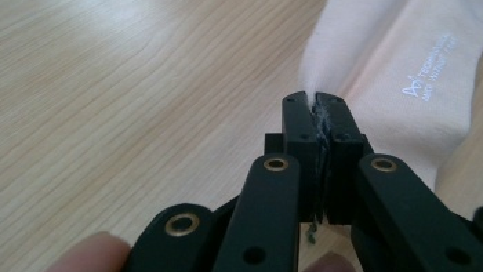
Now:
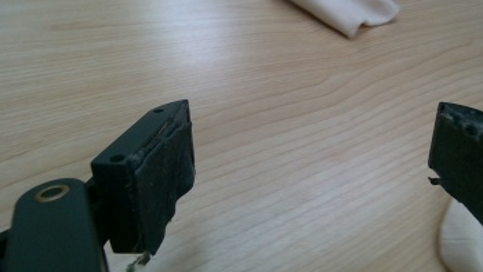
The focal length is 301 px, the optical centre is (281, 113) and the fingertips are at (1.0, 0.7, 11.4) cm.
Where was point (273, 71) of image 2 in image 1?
[93, 56]
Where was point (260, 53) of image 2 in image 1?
[75, 42]
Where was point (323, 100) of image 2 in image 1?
[148, 65]
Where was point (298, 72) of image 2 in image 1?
[119, 45]
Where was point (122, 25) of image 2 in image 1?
out of view
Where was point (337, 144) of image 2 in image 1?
[165, 107]
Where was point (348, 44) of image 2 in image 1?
out of view
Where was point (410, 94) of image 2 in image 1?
[240, 19]
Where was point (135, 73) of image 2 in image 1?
out of view
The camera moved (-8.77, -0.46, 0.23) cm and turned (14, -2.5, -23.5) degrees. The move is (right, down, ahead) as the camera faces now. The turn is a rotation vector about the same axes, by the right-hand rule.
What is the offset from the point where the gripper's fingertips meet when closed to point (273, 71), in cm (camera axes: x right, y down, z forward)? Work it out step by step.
Same point in image 1: (93, 56)
Lens distortion: small
Corrected for the turn = (93, 56) rotated by (-14, 2.5, 23.5) degrees = (139, 66)
Parallax in x = 139 − 273 = -134 px
Pixels from centre = 139 − 281 = -142 px
Depth = (focal length × move right − pixels from centre × move ahead) / parallax = (301 × (-8.77) − (-142) × 0.23) / (-134) = (-2639.77 − (-32.66)) / (-134) = -2607.11 / (-134) = 19.5 cm
Right of the camera = (x − centre x) × depth / focal length = (273 − 281) × 19.5 / 301 = -0.5 cm
Down from the camera = (y − centre y) × depth / focal length = (71 − 113) × 19.5 / 301 = -2.7 cm
Offset = (right, down, depth) − fingertips = (-0.5, -2.7, 19.5) − (1.0, 0.7, 11.4) = (-1.5, -3.4, 8.1) cm
Between the fingers? no
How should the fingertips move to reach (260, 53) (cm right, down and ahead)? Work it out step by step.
Same point in image 1: (75, 42)
Lens distortion: small
Corrected for the turn = (75, 42) rotated by (-14, 2.5, 23.5) degrees = (131, 49)
Parallax in x = 131 − 260 = -129 px
Pixels from centre = 131 − 281 = -150 px
Depth = (focal length × move right − pixels from centre × move ahead) / parallax = (301 × (-8.77) − (-150) × 0.23) / (-129) = (-2639.77 − (-34.5)) / (-129) = -2605.27 / (-129) = 20.2 cm
Right of the camera = (x − centre x) × depth / focal length = (260 − 281) × 20.2 / 301 = -1.4 cm
Down from the camera = (y − centre y) × depth / focal length = (53 − 113) × 20.2 / 301 = -4.0 cm
Offset = (right, down, depth) − fingertips = (-1.4, -4.0, 20.2) − (1.0, 0.7, 11.4) = (-2.4, -4.7, 8.8) cm
Between the fingers? no
